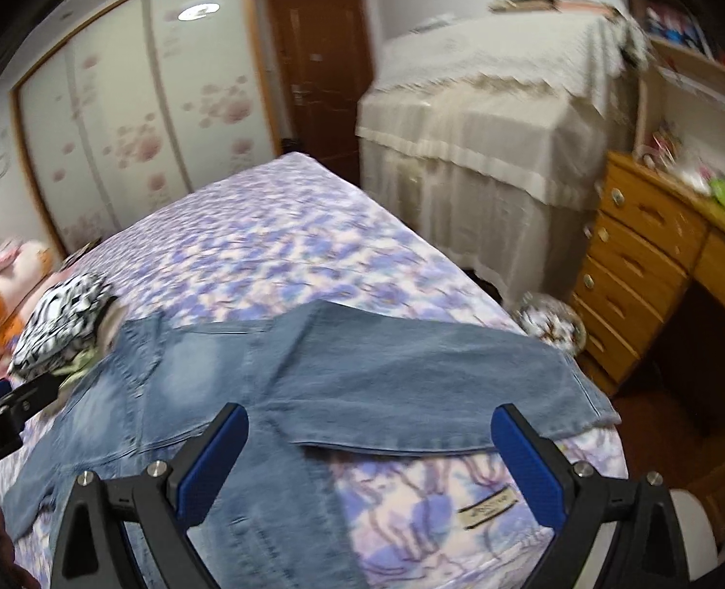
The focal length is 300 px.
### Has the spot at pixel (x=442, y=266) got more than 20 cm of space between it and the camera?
yes

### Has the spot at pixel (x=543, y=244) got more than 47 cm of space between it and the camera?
yes

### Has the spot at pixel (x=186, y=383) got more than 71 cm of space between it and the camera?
no

